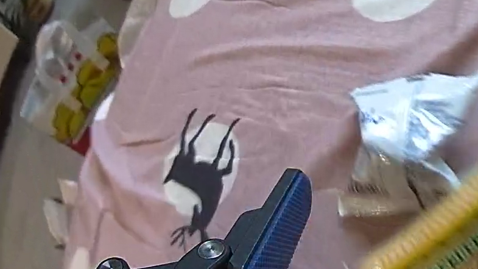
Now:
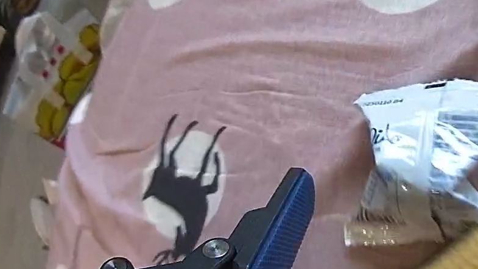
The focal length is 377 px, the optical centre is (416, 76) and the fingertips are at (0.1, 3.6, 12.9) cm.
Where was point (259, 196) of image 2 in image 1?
[266, 180]
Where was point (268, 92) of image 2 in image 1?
[278, 88]
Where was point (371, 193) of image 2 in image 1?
[360, 166]
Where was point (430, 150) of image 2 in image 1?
[407, 129]
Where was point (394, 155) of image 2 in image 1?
[378, 133]
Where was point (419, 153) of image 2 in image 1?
[397, 131]
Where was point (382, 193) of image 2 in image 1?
[367, 164]
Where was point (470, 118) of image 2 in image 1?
[440, 103]
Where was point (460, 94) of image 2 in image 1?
[433, 85]
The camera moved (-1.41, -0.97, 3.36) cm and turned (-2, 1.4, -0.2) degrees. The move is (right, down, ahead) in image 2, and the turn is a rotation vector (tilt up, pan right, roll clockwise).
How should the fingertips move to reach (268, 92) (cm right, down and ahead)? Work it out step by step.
In image 1: (278, 88)
Lens distortion: small
Corrected for the turn = (278, 88) rotated by (2, -1.4, 0.2) degrees = (268, 74)
Shift in y = 74 − 92 = -18 px
Pixels from centre = 74 − 76 = -2 px
Depth = (focal length × move down − pixels from centre × move ahead) ÷ shift = (377 × (-0.97) − (-2) × 3.36) ÷ (-18) = (-365.69 − (-6.72)) ÷ (-18) = -358.97 ÷ (-18) = 19.9 cm
Right of the camera ≈ -8.2 cm
Down from the camera ≈ 0.9 cm
Offset = (right, down, depth) − fingertips = (-8.2, 0.9, 19.9) − (0.1, 3.6, 12.9) = (-8.3, -2.7, 7.0) cm
Between the fingers? no
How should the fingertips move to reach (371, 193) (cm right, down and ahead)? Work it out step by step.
In image 1: (360, 166)
Lens distortion: small
Corrected for the turn = (360, 166) rotated by (2, -1.4, 0.2) degrees = (351, 152)
Shift in y = 152 − 193 = -41 px
Pixels from centre = 152 − 76 = 76 px
Depth = (focal length × move down − pixels from centre × move ahead) ÷ shift = (377 × (-0.97) − 76 × 3.36) ÷ (-41) = (-365.69 − 255.36) ÷ (-41) = -621.05 ÷ (-41) = 15.1 cm
Right of the camera = (x − centre x) × depth ÷ focal length = (371 − 416) × 15.1 ÷ 377 = -1.8 cm
Down from the camera = (y − centre y) × depth ÷ focal length = (193 − 76) × 15.1 ÷ 377 = 4.7 cm
Offset = (right, down, depth) − fingertips = (-1.8, 4.7, 15.1) − (0.1, 3.6, 12.9) = (-1.9, 1.1, 2.2) cm
Between the fingers? no
